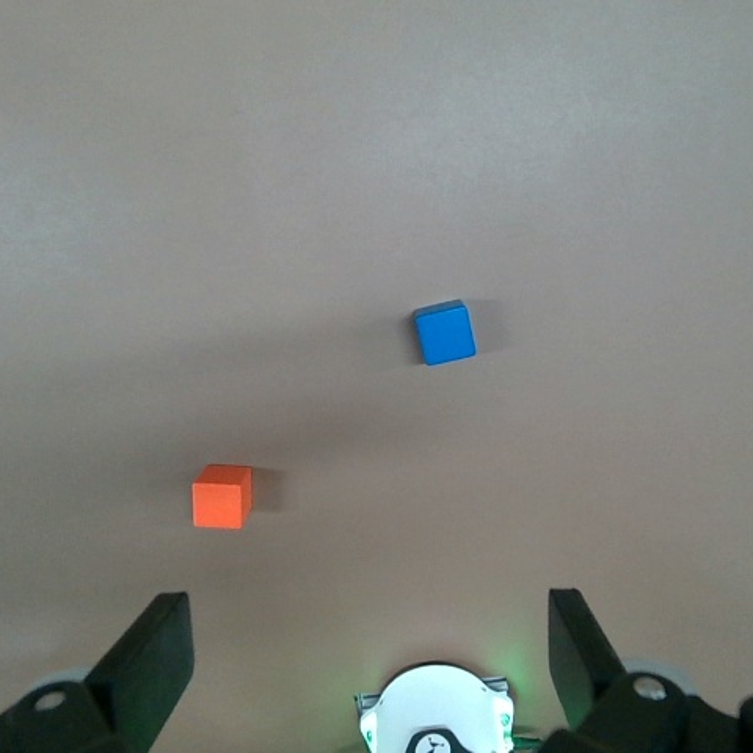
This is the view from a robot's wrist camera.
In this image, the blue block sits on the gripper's right.
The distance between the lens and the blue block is 57.3 centimetres.
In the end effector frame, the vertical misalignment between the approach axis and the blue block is 6.2 centimetres up.
